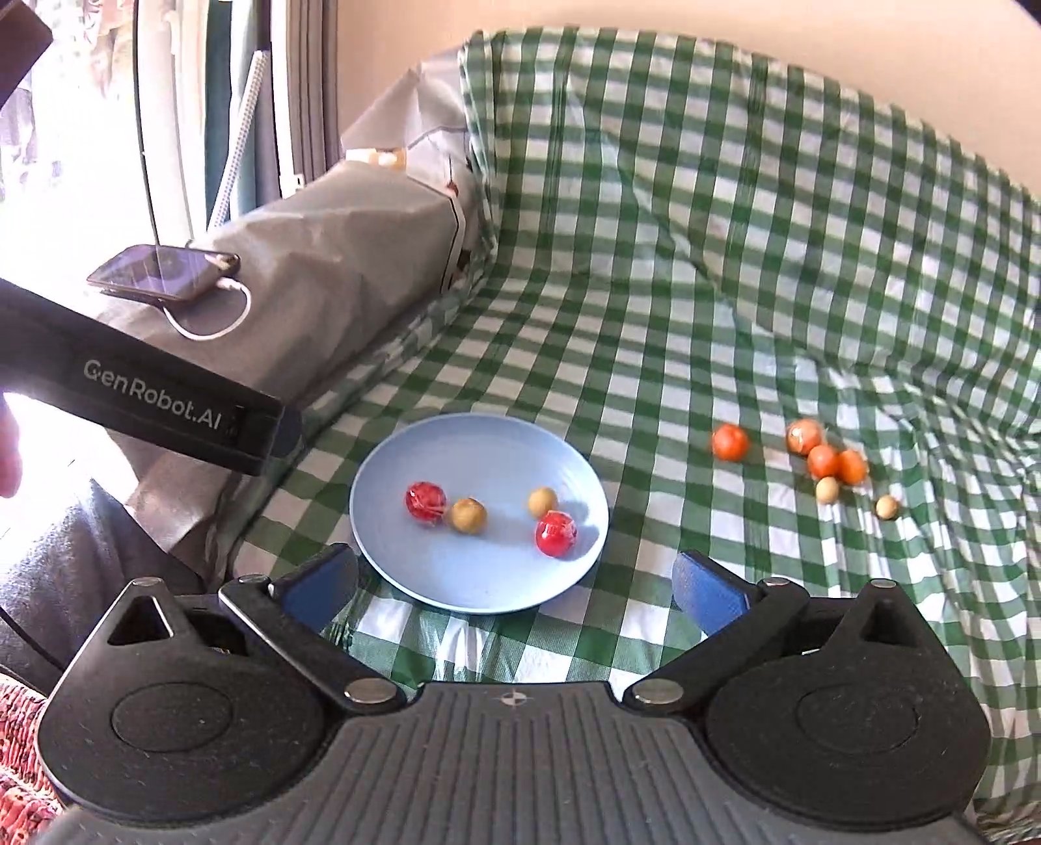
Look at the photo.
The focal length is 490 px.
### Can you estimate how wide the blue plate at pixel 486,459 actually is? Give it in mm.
~195 millimeters

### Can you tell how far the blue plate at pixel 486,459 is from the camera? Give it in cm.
~41.7 centimeters

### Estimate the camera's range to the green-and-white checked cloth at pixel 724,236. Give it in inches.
~23.9 inches

